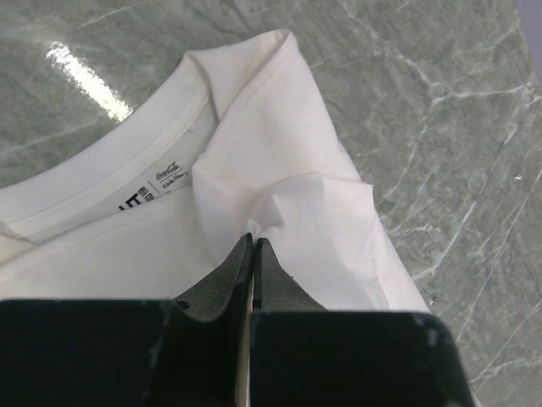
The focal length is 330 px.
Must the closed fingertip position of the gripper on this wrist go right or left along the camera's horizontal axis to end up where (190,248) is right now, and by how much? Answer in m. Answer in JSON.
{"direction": "left", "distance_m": 0.048}

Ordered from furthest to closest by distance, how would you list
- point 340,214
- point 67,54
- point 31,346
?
point 340,214
point 67,54
point 31,346

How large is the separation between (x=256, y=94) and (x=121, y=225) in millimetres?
119

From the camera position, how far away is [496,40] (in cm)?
35.1

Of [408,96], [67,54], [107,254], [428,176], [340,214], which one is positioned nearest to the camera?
[67,54]

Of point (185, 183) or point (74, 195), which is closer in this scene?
point (74, 195)

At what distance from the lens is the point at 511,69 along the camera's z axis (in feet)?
1.22

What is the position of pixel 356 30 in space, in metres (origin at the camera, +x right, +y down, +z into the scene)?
(0.071, -0.142, 0.267)

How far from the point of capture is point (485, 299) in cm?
44.0

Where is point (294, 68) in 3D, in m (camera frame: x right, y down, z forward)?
(0.016, -0.092, 0.221)

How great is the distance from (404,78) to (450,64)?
65 millimetres

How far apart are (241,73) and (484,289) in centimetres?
42.3

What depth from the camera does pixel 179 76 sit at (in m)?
0.20

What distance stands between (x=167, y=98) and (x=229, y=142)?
46 mm

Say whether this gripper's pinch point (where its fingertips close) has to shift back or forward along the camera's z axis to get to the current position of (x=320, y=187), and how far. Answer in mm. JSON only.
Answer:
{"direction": "forward", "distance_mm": 71}

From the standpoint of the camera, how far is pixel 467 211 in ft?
1.26

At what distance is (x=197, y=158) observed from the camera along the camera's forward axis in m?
0.22

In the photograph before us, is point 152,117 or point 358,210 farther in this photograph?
point 358,210

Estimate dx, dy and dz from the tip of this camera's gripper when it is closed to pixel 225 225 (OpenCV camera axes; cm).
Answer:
(-2.2, -0.5, 5.9)

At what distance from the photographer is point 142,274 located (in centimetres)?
22.1

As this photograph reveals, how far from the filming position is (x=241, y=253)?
0.12 meters

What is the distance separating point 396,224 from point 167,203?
0.741 ft

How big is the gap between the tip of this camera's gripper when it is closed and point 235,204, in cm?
6.5

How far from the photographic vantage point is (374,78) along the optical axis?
28.4 centimetres

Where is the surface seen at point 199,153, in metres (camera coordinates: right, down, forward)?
(-0.047, -0.034, 0.220)

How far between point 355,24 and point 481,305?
39.2cm

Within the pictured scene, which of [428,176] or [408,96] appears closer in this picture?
[408,96]
